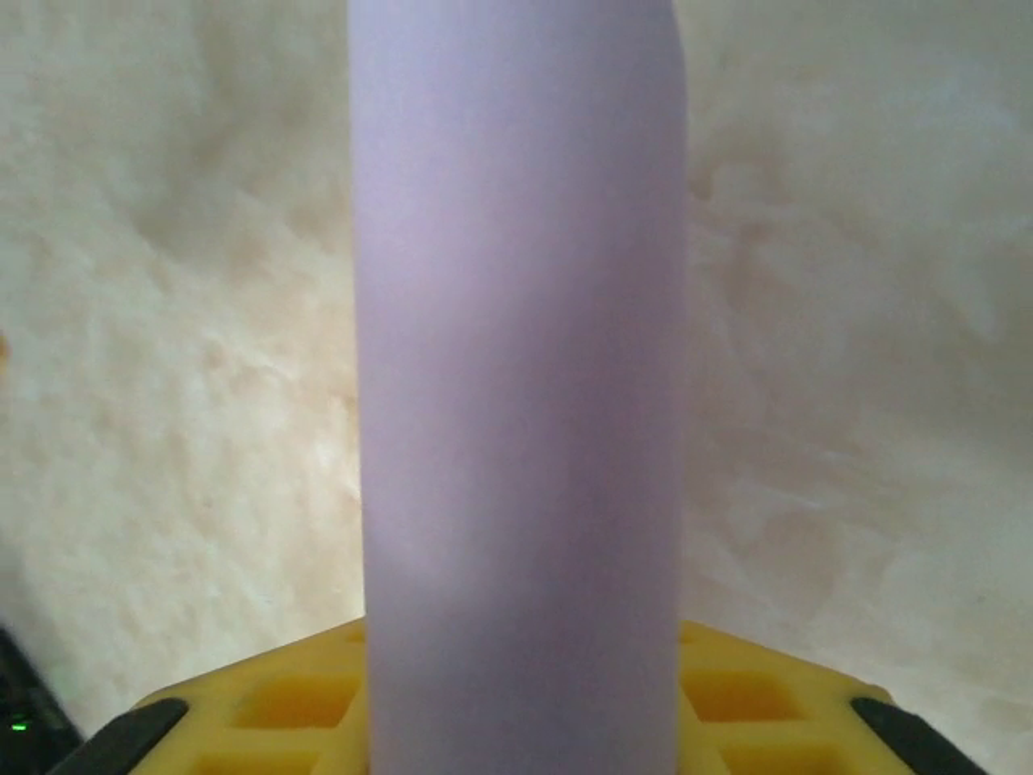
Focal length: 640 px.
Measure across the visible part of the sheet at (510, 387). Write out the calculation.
Physical span ~ 2.6 cm
Opposite edges: (360, 387), (678, 387)
Apparent span = 678 - 360 = 318 px
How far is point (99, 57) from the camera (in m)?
0.344
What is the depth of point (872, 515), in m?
0.143
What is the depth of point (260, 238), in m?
0.268
